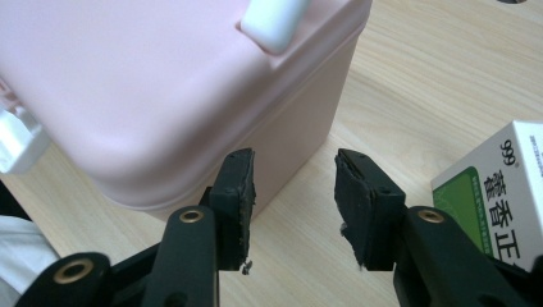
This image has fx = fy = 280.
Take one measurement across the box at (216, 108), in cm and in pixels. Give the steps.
True size: about 16.7 cm
Opposite edges: (27, 108), (334, 108)
Size in the image = 334 - 27 = 307 px
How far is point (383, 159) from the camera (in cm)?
24.2
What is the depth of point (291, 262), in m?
0.209
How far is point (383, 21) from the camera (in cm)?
31.8
